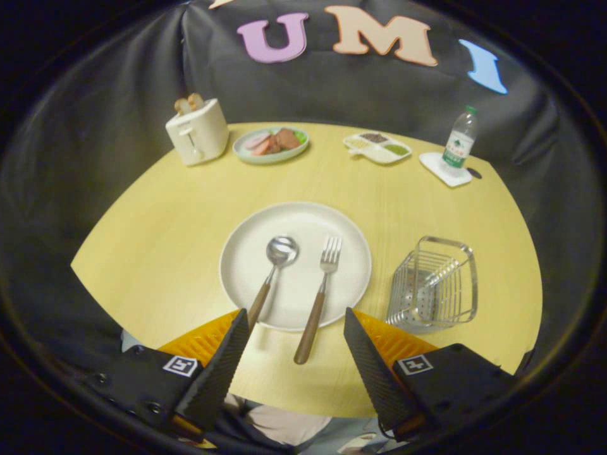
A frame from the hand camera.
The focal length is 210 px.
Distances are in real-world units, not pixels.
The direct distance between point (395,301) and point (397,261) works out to 0.078 m.
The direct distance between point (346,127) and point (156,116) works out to 0.918 m.
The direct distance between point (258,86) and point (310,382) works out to 0.984 m.
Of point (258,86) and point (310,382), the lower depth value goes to point (310,382).
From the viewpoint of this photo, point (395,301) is 0.214 m away.
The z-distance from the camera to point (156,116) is 0.688 m.
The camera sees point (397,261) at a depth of 0.273 m.
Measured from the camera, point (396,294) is 0.220 m away.
